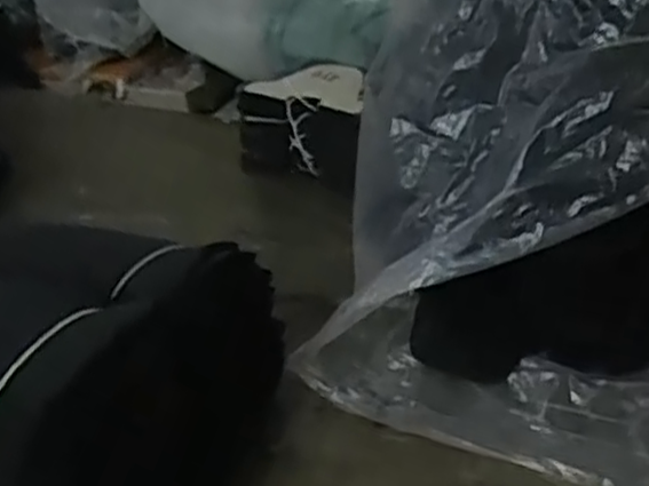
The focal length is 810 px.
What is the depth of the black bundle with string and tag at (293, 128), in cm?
77.2
